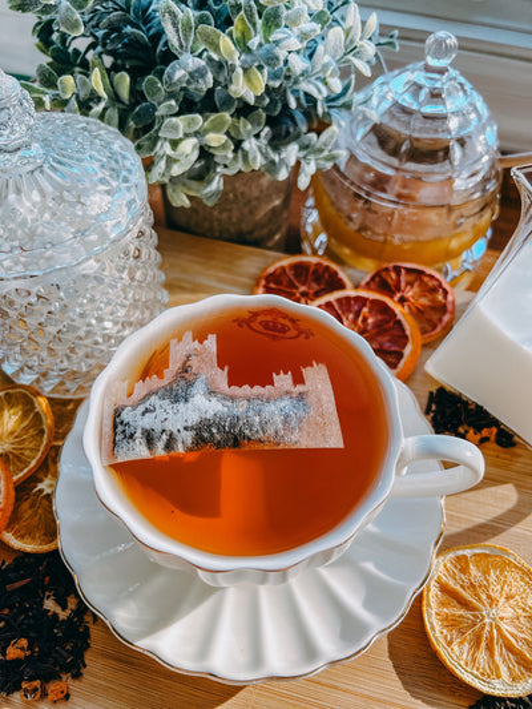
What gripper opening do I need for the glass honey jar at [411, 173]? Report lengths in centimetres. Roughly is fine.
About 8 centimetres.

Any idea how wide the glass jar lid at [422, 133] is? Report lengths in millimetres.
About 78 millimetres.

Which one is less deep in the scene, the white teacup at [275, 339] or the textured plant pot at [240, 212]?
The white teacup.

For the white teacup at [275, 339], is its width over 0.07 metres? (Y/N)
Y.

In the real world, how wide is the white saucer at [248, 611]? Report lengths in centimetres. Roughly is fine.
About 12 centimetres.

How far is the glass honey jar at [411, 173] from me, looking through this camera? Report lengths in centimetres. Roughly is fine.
About 45 centimetres.

